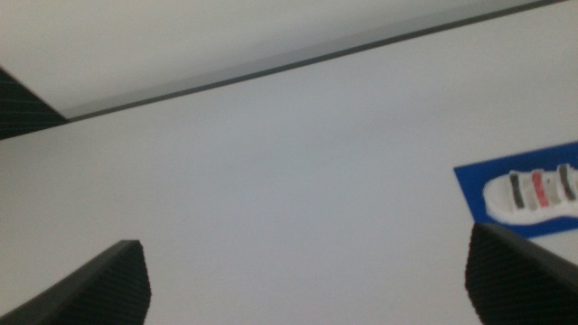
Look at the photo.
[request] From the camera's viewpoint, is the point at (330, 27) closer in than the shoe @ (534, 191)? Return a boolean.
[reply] false
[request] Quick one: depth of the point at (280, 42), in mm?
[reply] Around 632 millimeters.
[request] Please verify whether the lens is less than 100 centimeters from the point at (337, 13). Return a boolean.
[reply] true
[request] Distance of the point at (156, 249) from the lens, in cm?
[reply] The camera is 51.6 centimeters from the point at (156, 249).
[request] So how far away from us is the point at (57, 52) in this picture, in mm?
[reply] Roughly 584 millimeters.
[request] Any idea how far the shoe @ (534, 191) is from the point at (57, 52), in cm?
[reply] Somewhere around 64.5 centimeters.
